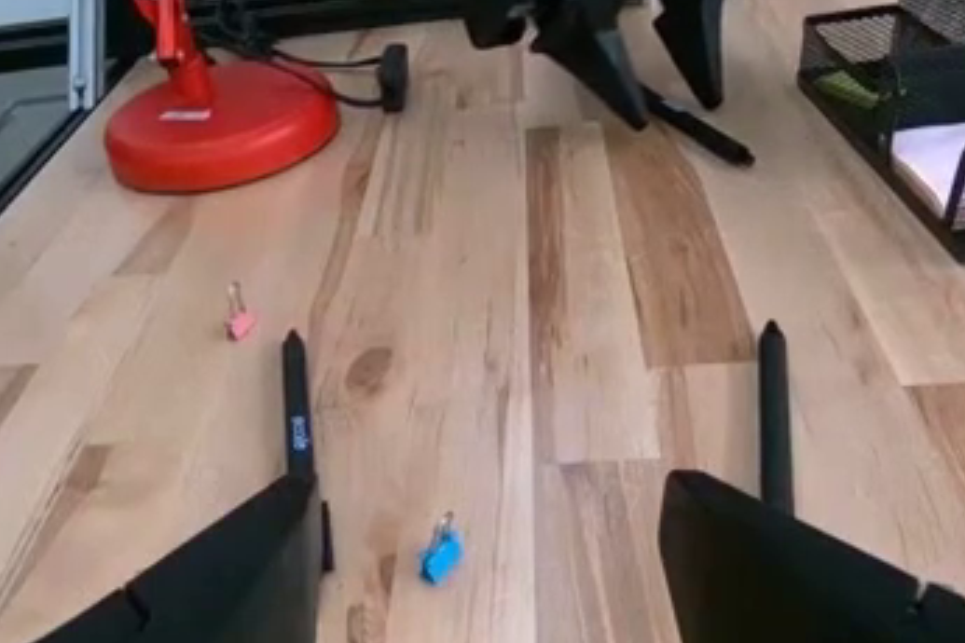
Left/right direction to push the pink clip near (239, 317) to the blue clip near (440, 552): right.
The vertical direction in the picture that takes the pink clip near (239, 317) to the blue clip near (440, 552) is down.
